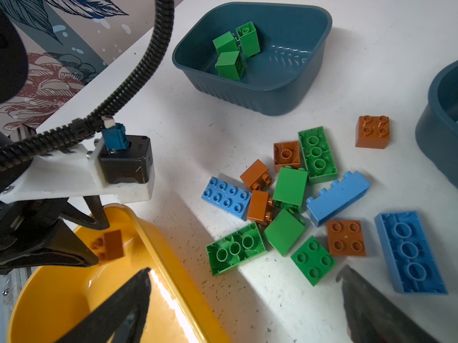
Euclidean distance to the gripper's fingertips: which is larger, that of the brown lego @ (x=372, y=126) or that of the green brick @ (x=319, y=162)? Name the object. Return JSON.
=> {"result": "brown lego"}
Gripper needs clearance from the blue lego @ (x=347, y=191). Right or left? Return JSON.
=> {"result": "left"}
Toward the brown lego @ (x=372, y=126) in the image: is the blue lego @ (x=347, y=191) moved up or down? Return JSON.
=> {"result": "up"}
